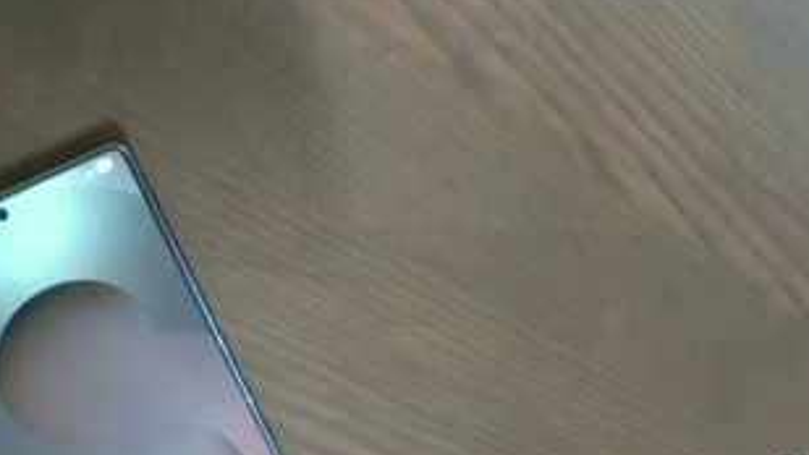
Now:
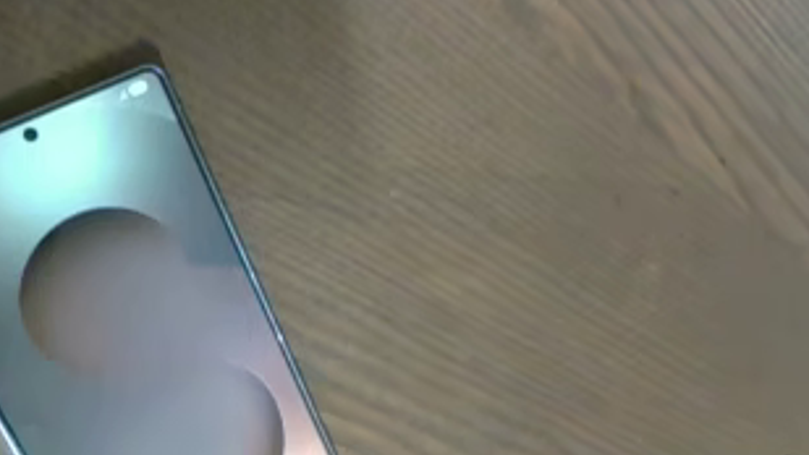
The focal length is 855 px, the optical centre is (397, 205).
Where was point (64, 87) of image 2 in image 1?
[33, 168]
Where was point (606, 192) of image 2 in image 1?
[565, 242]
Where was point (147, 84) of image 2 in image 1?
[113, 162]
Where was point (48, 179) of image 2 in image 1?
[19, 255]
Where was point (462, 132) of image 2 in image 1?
[420, 192]
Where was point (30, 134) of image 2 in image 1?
[0, 214]
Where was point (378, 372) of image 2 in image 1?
[348, 428]
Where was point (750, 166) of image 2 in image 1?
[706, 210]
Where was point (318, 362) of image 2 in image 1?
[288, 421]
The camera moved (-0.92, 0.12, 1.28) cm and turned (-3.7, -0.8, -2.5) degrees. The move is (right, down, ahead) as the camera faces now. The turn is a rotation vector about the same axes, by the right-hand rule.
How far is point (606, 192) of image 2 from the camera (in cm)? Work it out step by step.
In image 1: (565, 242)
Lens distortion: small
Corrected for the turn = (565, 242) rotated by (3.7, 0.8, 2.5) degrees = (577, 194)
Disparity in x = 577 - 606 = -29 px
Pixels from centre = 577 - 397 = 180 px
Depth = (focal length * move right - pixels from centre * move ahead) / disparity = (855 * (-0.92) - 180 * 1.28) / (-29) = (-786.6 - 230.4) / (-29) = -1017 / (-29) = 35.1 cm
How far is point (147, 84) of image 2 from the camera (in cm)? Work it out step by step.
In image 1: (113, 162)
Lens distortion: small
Corrected for the turn = (113, 162) rotated by (3.7, 0.8, 2.5) degrees = (128, 95)
Disparity in x = 128 - 147 = -19 px
Pixels from centre = 128 - 397 = -269 px
Depth = (focal length * move right - pixels from centre * move ahead) / disparity = (855 * (-0.92) - (-269) * 1.28) / (-19) = (-786.6 - (-344.32)) / (-19) = -442.28 / (-19) = 23.3 cm
